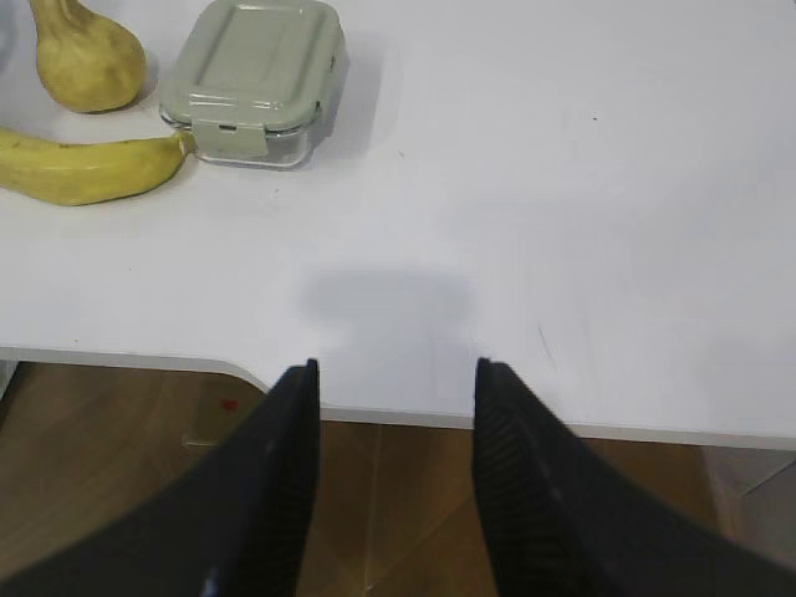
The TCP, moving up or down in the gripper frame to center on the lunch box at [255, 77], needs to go 2.9 centimeters up.
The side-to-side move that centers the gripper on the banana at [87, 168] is 18.2 centimeters to the left.
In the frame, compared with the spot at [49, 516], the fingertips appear higher.
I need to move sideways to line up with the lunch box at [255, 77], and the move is 7.9 centimeters to the left.
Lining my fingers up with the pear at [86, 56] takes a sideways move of 19.8 centimeters to the left.
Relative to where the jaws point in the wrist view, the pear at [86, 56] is 3.7 centimeters up.
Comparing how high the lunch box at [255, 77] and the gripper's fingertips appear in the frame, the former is higher.
